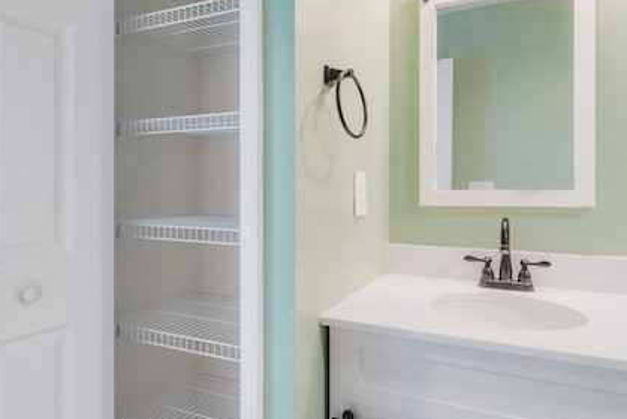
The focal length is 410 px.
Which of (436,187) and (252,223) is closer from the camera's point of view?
(252,223)

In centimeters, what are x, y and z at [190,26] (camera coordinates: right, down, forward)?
(-40, -61, 136)

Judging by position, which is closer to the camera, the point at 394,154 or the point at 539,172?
the point at 539,172

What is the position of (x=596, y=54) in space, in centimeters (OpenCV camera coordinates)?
(95, -52, 125)

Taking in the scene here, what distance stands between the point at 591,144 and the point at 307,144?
97 centimetres

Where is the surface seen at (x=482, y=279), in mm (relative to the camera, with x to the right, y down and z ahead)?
(593, 239, 1380)

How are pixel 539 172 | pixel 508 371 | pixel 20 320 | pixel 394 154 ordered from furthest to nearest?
1. pixel 394 154
2. pixel 539 172
3. pixel 20 320
4. pixel 508 371

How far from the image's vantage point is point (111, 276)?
4.45 ft

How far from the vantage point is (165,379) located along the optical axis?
174 cm

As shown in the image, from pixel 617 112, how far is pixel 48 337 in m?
1.84

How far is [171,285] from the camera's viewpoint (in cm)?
173

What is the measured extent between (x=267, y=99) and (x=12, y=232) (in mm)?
717

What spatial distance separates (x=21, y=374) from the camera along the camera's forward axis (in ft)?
3.80

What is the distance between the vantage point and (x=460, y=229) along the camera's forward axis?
1496mm

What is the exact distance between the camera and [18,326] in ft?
3.73

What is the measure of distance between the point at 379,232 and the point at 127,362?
1.03 m

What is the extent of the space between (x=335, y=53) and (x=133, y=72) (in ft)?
2.58

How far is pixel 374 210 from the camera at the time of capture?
1.50 metres

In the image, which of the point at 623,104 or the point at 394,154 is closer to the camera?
the point at 623,104

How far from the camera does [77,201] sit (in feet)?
4.06

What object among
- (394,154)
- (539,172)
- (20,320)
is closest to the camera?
(20,320)

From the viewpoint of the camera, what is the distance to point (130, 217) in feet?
5.07

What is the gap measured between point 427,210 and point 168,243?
1.03 m
